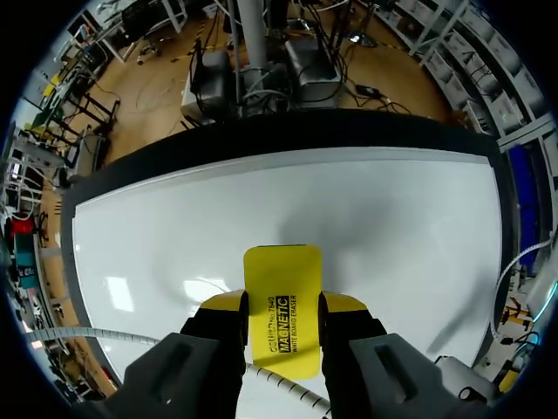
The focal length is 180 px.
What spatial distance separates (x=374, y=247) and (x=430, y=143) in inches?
7.12

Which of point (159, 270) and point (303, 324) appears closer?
point (303, 324)

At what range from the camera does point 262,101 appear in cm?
80.7

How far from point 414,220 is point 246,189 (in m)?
0.194

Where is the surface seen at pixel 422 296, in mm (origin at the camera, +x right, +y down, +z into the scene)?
(178, 106, 167)

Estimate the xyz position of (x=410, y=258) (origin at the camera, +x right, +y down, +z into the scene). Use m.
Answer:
(0.147, 0.053, 0.172)

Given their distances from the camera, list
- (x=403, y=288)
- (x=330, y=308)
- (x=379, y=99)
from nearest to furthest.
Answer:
(x=330, y=308)
(x=403, y=288)
(x=379, y=99)

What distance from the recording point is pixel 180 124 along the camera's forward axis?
1.002 metres

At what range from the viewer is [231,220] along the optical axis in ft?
0.582

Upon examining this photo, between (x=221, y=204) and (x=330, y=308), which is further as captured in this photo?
(x=221, y=204)

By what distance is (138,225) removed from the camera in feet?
0.581

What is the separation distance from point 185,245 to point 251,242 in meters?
0.074

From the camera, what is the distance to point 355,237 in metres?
0.175

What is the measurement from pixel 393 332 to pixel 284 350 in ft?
0.542

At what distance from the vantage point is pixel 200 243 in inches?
6.90

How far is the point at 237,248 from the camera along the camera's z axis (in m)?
0.175

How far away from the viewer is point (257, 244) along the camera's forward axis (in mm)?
175
